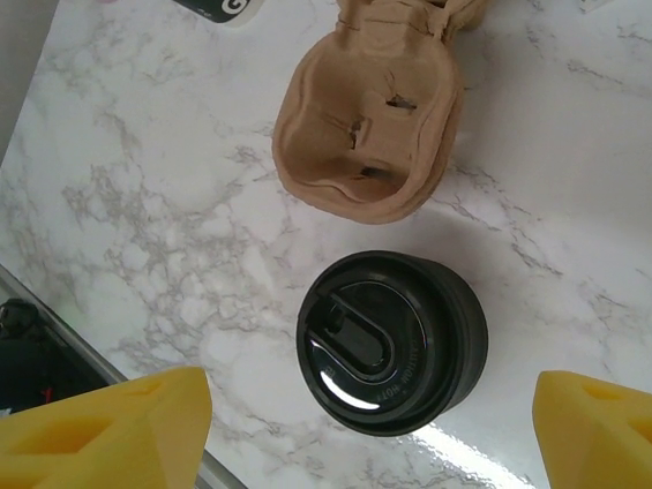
Input: Would the takeout coffee turn out too wide for fingers spreading to 20 cm? Return a boolean.
Output: False
Input: To be placed on the takeout coffee, does the cup carrier have to go down or up in the frame?
Output: Down.
